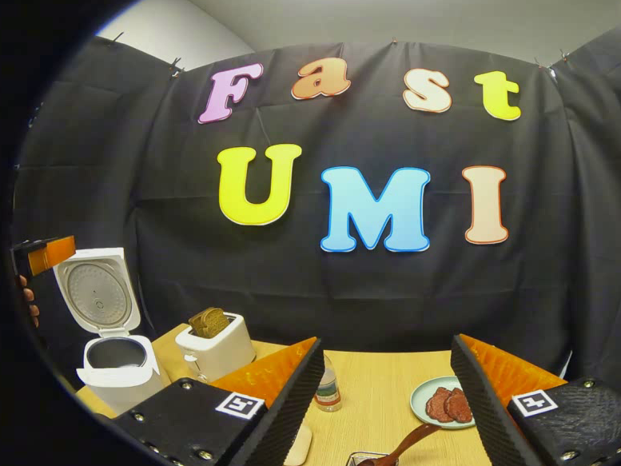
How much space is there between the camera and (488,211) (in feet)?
2.365

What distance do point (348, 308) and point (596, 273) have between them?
886mm

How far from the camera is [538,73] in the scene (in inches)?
24.44

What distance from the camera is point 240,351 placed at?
0.663 m

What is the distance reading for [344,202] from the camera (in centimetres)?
85.9

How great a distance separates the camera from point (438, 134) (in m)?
0.776

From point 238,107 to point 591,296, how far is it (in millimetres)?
1556

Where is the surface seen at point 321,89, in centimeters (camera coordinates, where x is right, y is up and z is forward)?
(0.0, 64.2, 89.1)

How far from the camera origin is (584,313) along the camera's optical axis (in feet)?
1.466

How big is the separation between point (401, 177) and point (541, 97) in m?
0.803

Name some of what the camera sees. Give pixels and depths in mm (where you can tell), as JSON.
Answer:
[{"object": "wooden table", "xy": [385, 387], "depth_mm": 535}, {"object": "dark wooden spoon", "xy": [394, 456]}, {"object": "white toaster", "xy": [216, 344], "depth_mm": 559}, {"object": "small bottle", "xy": [327, 387], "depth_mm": 451}, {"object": "white rice cooker", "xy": [117, 367]}]

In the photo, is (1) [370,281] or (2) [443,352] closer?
(2) [443,352]

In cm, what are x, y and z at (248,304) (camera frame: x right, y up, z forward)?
(-24.9, -29.9, 93.3)

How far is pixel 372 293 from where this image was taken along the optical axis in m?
0.823

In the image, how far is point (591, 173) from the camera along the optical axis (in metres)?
0.478

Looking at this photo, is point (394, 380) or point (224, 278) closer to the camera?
point (394, 380)

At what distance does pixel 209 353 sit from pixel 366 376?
41.5 cm
